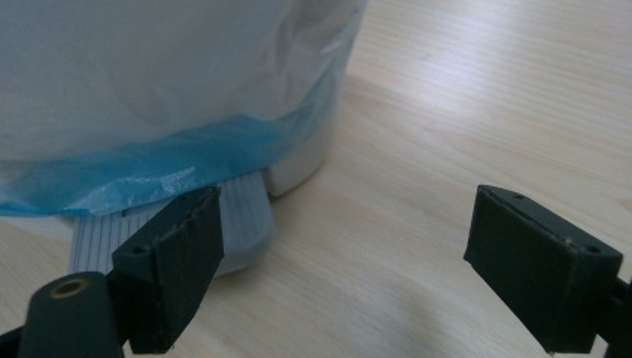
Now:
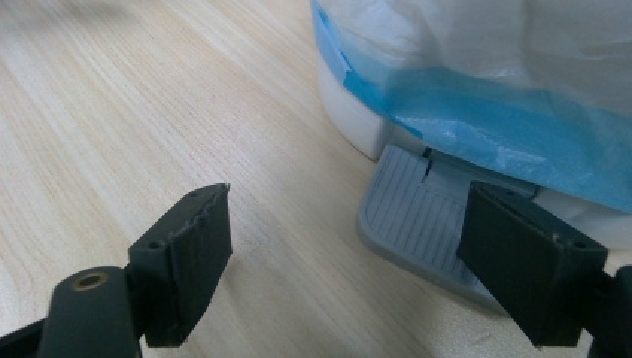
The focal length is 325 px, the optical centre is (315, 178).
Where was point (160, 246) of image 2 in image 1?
on the gripper
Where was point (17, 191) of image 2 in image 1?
out of view
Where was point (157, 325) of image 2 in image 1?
on the gripper
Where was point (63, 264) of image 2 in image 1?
out of view
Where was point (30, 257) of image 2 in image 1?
out of view
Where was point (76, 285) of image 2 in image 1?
on the gripper
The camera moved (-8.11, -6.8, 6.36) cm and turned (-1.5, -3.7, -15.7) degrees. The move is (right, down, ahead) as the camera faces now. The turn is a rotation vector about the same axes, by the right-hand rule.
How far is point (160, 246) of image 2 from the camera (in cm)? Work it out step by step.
Same point in image 1: it moves with the camera, so can't triangulate
Depth by eye ≈ 6.1 cm
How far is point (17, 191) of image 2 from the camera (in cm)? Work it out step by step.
Same point in image 1: out of view, so can't triangulate
Depth by eye ≈ 11.5 cm
